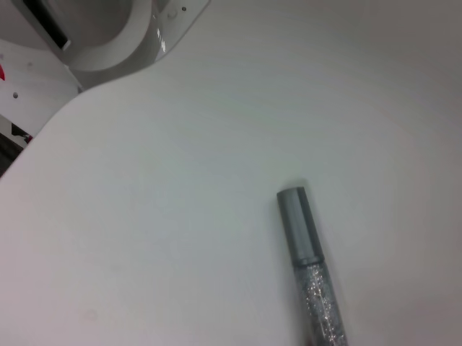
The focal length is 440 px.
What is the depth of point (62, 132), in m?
0.20
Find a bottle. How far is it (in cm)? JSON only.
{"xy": [310, 268], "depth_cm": 18.4}
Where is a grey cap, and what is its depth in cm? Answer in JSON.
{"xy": [304, 243], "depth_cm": 18.5}
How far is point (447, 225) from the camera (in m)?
0.20
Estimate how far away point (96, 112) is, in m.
0.20
